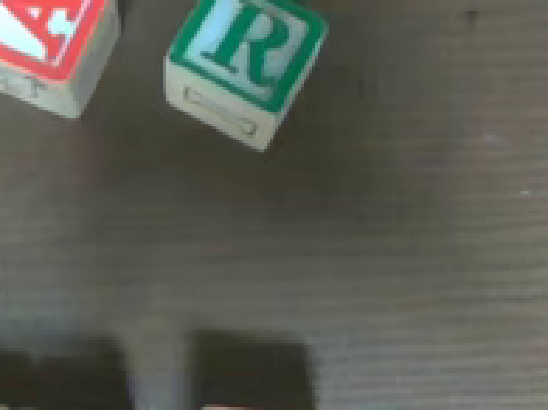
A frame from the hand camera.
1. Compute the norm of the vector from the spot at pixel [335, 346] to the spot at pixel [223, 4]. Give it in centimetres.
Roughly 9.0 centimetres
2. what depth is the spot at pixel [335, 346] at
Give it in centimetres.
Roughly 23.6 centimetres
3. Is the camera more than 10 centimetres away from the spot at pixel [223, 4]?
Yes
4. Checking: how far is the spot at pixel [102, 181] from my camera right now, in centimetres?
Roughly 23.9 centimetres
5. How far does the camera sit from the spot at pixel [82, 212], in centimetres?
Roughly 23.6 centimetres
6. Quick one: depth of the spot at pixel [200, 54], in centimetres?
Roughly 21.7 centimetres
